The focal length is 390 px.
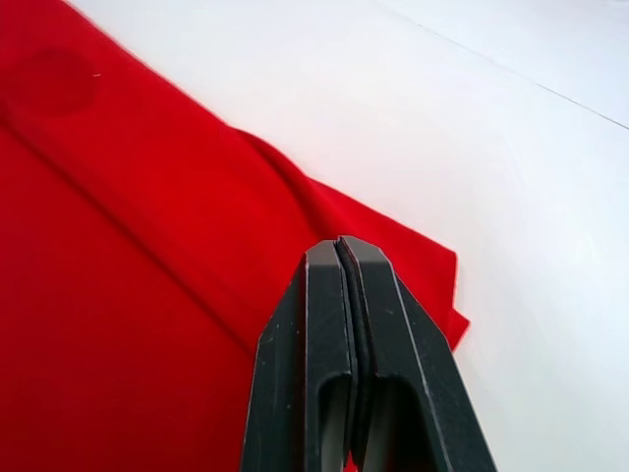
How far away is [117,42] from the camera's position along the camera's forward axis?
22.6cm

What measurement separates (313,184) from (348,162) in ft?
0.102

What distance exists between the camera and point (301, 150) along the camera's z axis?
0.618ft

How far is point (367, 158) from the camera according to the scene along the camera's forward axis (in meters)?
0.191

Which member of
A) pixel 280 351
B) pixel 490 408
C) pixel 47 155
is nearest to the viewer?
pixel 280 351

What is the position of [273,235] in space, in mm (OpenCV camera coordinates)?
(-17, 1, 153)

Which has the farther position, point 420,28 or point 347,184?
point 420,28

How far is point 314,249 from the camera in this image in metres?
0.083

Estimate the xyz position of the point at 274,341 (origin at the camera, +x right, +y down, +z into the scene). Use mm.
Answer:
(-7, 18, 62)

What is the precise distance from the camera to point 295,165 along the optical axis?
0.554 feet

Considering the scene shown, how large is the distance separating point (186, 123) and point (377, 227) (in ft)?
0.333

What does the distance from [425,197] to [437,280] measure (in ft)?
0.146

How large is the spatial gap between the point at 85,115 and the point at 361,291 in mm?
170

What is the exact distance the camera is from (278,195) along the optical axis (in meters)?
0.162

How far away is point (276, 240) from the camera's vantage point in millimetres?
152

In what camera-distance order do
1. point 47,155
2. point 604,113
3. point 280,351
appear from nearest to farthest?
1. point 280,351
2. point 47,155
3. point 604,113

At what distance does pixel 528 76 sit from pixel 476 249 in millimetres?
164

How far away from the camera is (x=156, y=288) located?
0.453 ft

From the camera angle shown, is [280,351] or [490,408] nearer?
[280,351]

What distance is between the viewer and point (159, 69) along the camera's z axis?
21.6cm

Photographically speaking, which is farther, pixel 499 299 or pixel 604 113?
pixel 604 113

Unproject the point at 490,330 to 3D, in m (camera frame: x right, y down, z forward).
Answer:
(0.066, 0.037, 0.145)
